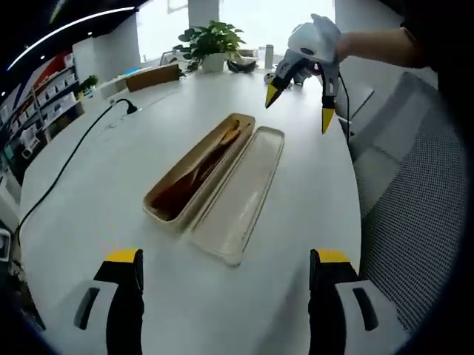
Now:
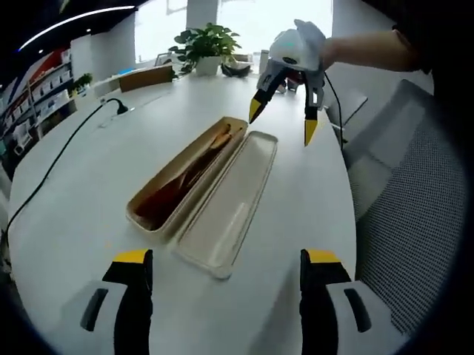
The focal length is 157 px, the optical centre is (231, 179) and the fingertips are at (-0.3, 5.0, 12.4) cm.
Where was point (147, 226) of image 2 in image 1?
[163, 217]
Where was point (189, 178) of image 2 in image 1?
[201, 172]
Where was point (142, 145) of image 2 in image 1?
[153, 143]
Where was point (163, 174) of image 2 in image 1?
[176, 169]
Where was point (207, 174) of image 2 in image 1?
[218, 169]
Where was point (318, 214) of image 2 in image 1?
[324, 207]
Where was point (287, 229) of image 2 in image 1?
[295, 221]
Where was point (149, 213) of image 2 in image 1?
[164, 205]
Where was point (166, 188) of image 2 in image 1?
[179, 182]
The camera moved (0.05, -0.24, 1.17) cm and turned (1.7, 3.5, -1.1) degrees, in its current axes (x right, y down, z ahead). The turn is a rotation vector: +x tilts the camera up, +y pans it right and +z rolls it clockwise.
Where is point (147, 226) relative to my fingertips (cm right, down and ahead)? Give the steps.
Match in image 1: (163, 217)
Lens distortion: too large to triangulate
Estimated depth ~ 13.3 cm
Right of the camera ~ -8.2 cm
Down from the camera ~ 4.7 cm
From the fingertips = (right, down, depth) - fingertips = (-8.2, 4.7, 13.3) - (-0.3, 5.0, 12.4) = (-7.9, -0.3, 0.9) cm
Between the fingers? no
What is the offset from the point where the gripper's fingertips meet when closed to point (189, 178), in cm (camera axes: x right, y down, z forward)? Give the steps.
Match in image 1: (201, 172)
Lens distortion: small
Corrected for the turn = (201, 172) rotated by (-1.7, -3.5, 1.1) degrees = (191, 176)
Disparity in x = 191 - 189 = 2 px, too small to triangulate
Estimated depth ~ 18.4 cm
Right of the camera ~ -5.1 cm
Down from the camera ~ -0.1 cm
From the fingertips = (right, down, depth) - fingertips = (-5.1, -0.1, 18.4) - (-0.3, 5.0, 12.4) = (-4.8, -5.1, 6.0) cm
Between the fingers? no
